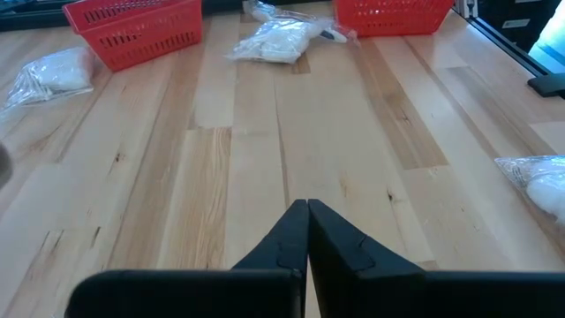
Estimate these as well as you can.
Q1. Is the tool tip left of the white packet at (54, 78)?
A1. No.

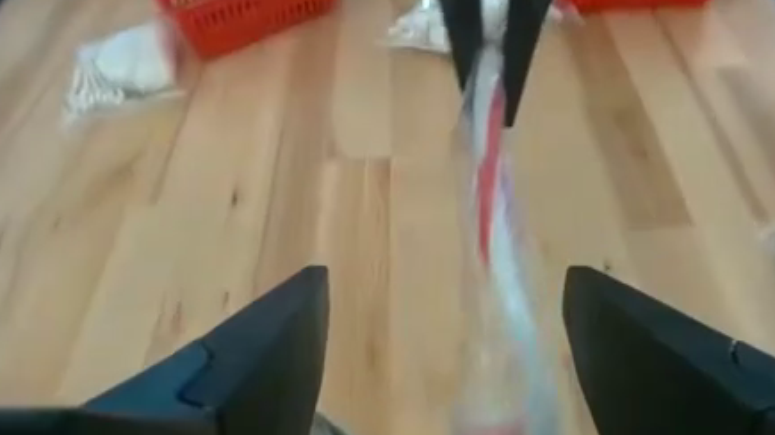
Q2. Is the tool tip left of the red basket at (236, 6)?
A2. No.

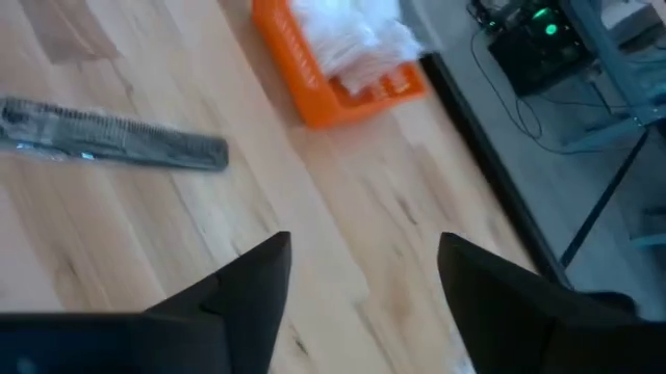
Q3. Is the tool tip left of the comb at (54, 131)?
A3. No.

